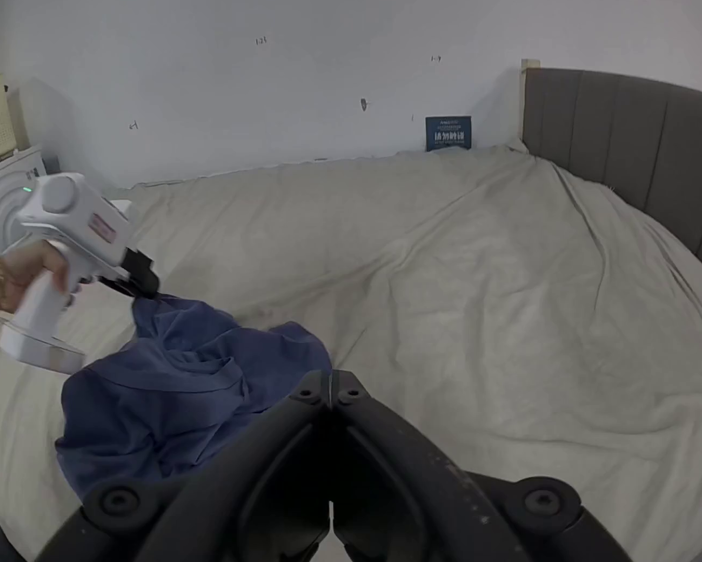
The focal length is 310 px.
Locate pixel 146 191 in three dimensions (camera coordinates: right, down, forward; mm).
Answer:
(-754, -310, 927)

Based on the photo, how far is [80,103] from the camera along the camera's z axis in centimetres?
87.2

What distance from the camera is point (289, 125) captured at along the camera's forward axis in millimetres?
999

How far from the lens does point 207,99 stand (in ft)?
3.043

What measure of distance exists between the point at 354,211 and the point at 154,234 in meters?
0.462

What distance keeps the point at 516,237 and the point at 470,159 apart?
494mm

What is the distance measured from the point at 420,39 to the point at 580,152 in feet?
2.115

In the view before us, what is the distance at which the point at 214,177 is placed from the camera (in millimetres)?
945

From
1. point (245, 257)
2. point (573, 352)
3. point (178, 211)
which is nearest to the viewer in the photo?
point (573, 352)

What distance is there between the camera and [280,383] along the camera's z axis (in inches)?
11.35

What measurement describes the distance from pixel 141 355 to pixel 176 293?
0.737 feet

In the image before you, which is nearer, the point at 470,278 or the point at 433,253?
the point at 470,278

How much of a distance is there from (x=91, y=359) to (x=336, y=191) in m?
0.611

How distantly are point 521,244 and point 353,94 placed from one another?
0.808 m

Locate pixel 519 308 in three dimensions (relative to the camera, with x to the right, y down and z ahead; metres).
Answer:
(0.210, 0.039, 0.350)

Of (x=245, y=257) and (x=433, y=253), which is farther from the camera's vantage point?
(x=245, y=257)

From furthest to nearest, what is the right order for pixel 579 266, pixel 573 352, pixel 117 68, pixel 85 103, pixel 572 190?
pixel 85 103 > pixel 117 68 > pixel 572 190 > pixel 579 266 > pixel 573 352

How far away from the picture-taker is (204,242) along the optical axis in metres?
0.557

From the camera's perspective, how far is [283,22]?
771mm

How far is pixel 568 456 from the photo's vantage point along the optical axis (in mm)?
204

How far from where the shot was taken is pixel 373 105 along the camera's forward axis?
0.956 meters

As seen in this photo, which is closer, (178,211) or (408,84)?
(178,211)

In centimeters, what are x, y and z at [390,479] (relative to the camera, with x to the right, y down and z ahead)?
(0.9, 4.5, 6.1)
